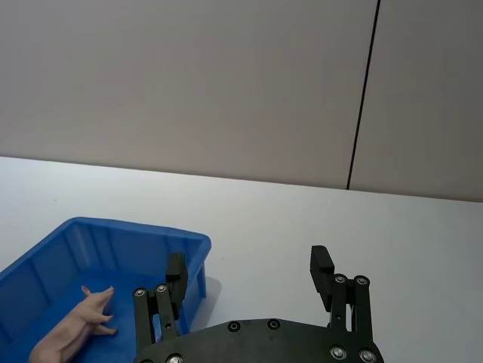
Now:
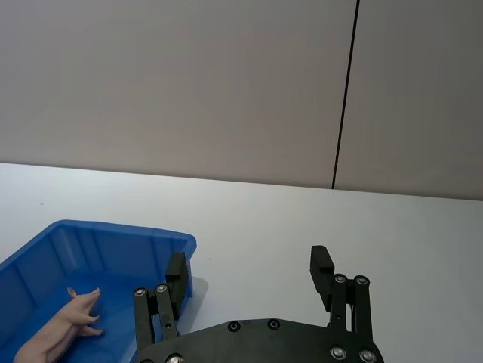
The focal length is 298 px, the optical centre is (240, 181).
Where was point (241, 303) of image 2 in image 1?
[255, 305]
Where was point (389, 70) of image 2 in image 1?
[409, 69]
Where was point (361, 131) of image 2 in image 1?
[378, 131]
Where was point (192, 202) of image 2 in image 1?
[204, 200]
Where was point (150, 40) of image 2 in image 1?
[164, 36]
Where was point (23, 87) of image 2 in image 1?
[38, 83]
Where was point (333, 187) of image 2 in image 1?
[348, 187]
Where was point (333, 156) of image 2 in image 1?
[348, 156]
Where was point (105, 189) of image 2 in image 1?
[117, 186]
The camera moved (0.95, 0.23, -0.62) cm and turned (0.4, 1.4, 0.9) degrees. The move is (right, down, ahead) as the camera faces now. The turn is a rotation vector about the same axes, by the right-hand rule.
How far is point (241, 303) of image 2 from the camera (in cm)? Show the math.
Match in image 1: (255, 305)
Lens distortion: small
Corrected for the turn = (255, 305) rotated by (-0.4, -1.4, -0.9) degrees = (250, 307)
Disparity in x = 250 - 241 = 9 px, too small to triangulate
Estimated depth ≈ 33.2 cm
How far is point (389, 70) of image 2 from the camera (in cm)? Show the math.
Match in image 1: (409, 69)
Lens distortion: small
Corrected for the turn = (409, 69) rotated by (-0.4, -1.4, -0.9) degrees = (397, 70)
Disparity in x = 397 - 389 = 8 px, too small to triangulate
Estimated depth ≈ 44.8 cm
